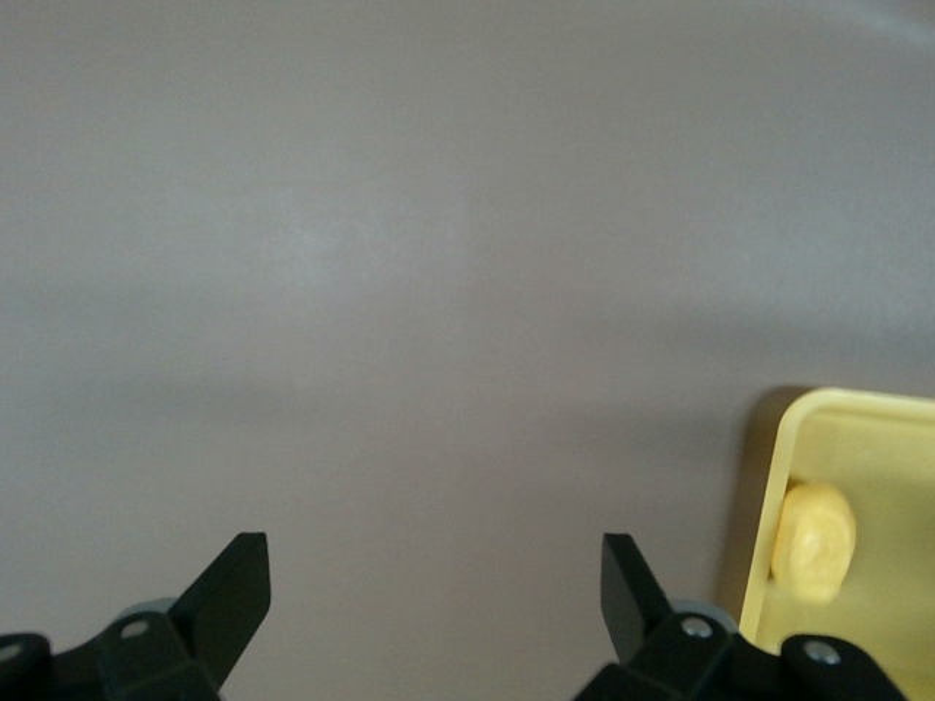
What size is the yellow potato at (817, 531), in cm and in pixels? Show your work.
True span ~ 9.0 cm
Edge pixels: (804, 601), (827, 485)
Span in pixels = sqrt((827 - 804)**2 + (601 - 485)**2) = 118 px
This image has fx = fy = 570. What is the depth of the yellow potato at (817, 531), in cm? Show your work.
Depth = focal length * true span / span in pixels = 570 * 9.0 / 118 = 43.5 cm
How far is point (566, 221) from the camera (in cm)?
45.3
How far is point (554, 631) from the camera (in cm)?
49.7
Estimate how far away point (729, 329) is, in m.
0.45
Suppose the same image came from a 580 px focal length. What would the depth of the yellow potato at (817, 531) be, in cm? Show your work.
Depth = focal length * true span / span in pixels = 580 * 9.0 / 118 = 44.2 cm
